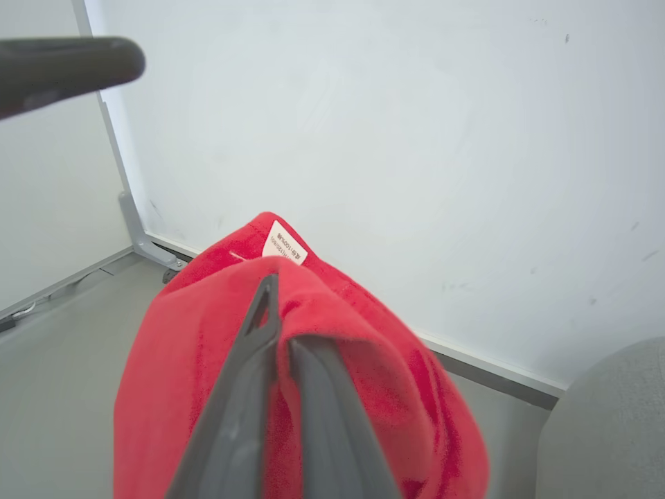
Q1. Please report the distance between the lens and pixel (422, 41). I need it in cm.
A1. 40.0 centimetres.

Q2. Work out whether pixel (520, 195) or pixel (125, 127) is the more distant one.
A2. Pixel (125, 127).

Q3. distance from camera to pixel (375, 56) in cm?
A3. 42.8 centimetres.

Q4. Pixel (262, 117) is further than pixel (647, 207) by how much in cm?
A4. 16.2 centimetres.

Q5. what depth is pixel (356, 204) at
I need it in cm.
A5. 52.6 centimetres.

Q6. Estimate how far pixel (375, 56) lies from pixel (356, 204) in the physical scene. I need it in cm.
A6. 19.1 centimetres.

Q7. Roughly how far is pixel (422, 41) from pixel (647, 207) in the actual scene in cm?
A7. 29.5 centimetres.

